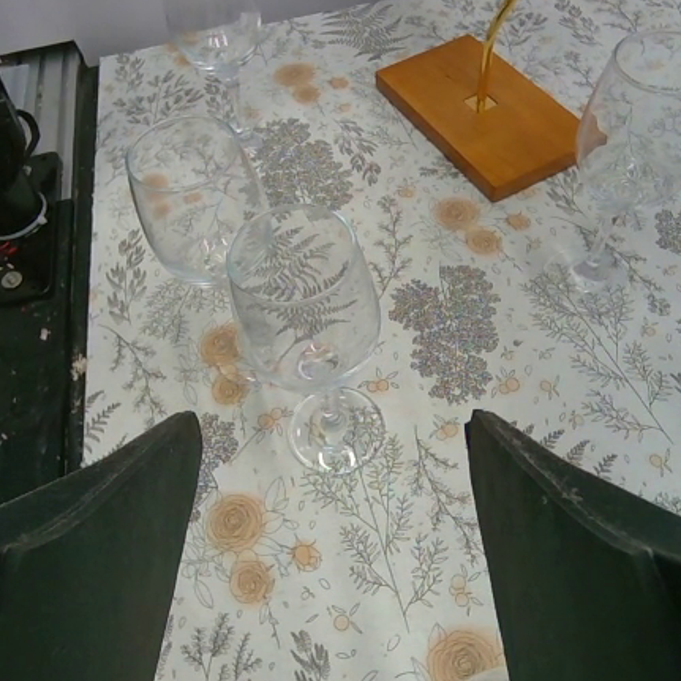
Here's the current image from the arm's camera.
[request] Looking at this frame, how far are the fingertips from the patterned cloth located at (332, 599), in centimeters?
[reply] 28 cm
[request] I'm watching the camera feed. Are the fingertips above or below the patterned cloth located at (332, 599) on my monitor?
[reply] above
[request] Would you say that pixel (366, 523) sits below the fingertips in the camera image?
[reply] yes
